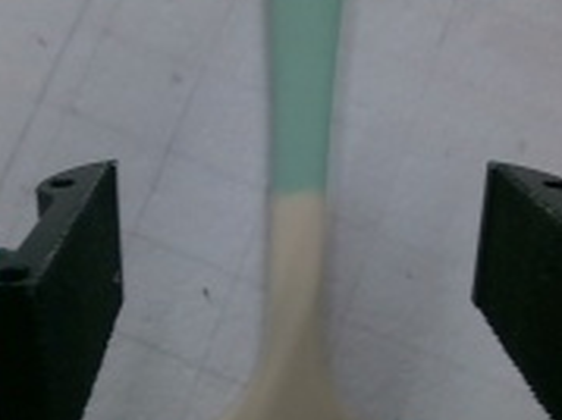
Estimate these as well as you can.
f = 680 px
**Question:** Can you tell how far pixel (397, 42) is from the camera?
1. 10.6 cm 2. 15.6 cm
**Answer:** 2. 15.6 cm

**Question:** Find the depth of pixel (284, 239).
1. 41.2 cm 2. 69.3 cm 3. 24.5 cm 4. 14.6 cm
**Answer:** 4. 14.6 cm

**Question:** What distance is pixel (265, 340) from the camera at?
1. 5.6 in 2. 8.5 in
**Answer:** 1. 5.6 in

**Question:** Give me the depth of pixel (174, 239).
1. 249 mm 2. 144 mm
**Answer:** 2. 144 mm

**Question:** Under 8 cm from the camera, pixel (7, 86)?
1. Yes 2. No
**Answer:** 2. No

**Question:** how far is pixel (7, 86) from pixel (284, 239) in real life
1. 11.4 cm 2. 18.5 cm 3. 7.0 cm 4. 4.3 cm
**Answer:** 3. 7.0 cm

